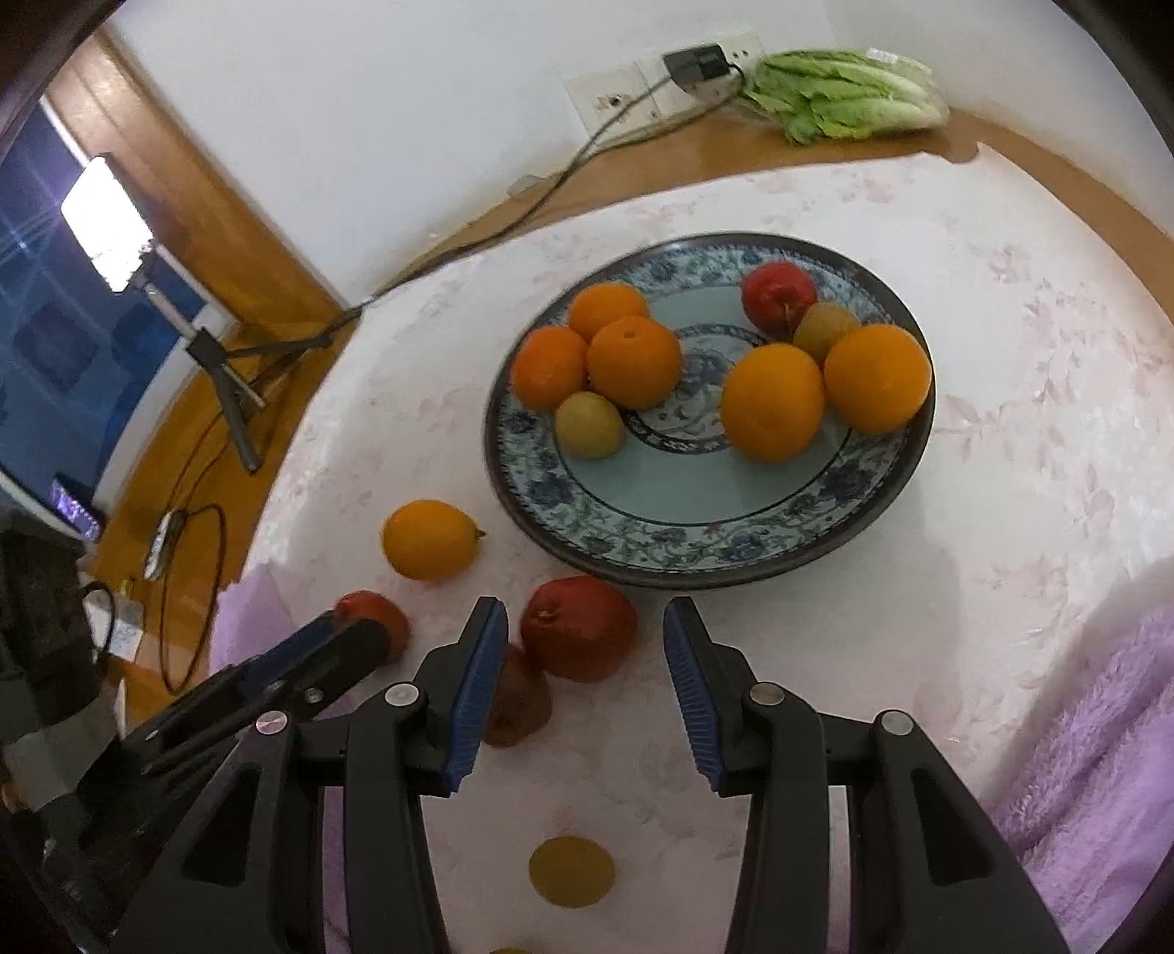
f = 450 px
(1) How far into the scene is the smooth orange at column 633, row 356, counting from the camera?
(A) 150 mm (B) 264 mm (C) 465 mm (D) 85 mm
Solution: A
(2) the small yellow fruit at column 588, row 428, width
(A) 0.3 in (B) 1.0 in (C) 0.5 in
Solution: B
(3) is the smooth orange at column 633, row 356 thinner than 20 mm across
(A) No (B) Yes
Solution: A
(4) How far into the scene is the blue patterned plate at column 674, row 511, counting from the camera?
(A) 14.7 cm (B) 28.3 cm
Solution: A
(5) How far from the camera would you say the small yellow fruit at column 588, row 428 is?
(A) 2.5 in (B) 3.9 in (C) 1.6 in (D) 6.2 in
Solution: D
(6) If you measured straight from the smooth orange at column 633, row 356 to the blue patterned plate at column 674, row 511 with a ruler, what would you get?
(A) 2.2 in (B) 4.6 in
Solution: A
